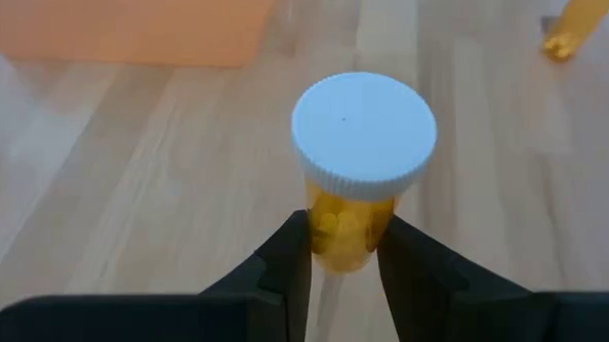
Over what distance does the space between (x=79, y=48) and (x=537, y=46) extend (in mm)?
356

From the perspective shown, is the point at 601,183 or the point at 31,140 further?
the point at 31,140

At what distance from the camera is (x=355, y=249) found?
9.1 centimetres

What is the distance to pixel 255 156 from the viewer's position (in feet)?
0.709

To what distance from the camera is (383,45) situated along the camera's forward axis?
0.256m

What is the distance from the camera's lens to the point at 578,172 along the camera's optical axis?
18.6 cm

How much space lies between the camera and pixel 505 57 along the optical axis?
0.237 meters

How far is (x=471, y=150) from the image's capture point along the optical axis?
0.201m

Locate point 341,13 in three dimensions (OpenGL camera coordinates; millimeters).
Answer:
(32, 134, -280)

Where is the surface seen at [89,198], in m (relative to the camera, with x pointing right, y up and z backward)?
(-0.136, -0.017, -0.214)

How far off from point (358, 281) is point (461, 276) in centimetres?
11.3

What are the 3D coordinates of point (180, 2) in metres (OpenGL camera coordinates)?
(-0.079, 0.108, -0.214)

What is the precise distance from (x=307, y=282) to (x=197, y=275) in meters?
0.113

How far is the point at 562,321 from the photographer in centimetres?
3.5

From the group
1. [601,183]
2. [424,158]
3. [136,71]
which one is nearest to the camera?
[424,158]

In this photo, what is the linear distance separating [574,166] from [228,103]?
0.226 metres

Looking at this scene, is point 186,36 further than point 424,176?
Yes

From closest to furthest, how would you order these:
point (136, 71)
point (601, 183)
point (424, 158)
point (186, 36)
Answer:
point (424, 158) < point (601, 183) < point (186, 36) < point (136, 71)

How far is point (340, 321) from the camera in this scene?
0.161m

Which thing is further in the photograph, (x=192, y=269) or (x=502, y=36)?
(x=502, y=36)

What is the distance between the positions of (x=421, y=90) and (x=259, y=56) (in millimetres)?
127

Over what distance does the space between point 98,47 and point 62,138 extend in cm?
7.9

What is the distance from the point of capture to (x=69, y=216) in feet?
0.684
